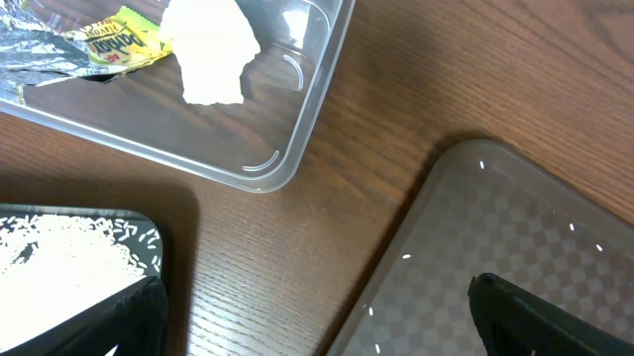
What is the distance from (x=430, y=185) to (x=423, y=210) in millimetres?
21

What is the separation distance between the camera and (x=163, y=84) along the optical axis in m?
0.25

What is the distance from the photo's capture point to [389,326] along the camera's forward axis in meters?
0.25

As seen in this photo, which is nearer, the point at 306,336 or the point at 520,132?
the point at 306,336

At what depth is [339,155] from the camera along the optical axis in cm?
26.3

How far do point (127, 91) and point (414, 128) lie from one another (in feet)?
0.77

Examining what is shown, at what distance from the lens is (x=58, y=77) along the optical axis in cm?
20.1

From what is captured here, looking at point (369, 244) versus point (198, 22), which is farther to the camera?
point (369, 244)

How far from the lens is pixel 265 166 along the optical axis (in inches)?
10.09

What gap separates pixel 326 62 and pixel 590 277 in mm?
290

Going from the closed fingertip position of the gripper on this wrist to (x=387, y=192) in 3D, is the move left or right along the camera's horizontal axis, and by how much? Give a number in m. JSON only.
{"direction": "right", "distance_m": 0.057}

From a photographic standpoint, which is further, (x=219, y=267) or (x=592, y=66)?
(x=592, y=66)

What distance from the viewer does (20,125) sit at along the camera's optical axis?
0.24 metres

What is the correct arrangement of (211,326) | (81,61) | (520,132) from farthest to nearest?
(520,132) → (211,326) → (81,61)

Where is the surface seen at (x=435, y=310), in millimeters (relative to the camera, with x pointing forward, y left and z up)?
(257, -93, -105)

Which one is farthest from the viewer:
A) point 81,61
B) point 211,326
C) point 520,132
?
point 520,132

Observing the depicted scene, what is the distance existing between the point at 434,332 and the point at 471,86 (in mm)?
210

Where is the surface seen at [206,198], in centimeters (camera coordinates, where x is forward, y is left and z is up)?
(25.0, 8.8, -1.5)

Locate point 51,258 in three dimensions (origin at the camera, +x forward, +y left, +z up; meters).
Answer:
(0.230, 0.195, -0.058)

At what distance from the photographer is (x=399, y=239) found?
0.26 metres

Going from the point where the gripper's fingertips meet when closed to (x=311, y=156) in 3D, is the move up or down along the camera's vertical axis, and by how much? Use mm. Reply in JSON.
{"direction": "up", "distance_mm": 52}

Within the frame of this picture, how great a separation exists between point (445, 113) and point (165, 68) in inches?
9.19

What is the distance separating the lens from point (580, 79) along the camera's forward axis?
291 mm

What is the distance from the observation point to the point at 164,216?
24.6 cm

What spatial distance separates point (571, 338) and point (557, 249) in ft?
0.86

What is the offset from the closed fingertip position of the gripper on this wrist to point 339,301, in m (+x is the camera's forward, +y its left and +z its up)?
(0.157, -0.016, -0.063)

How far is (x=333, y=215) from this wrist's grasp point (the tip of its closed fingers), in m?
0.16
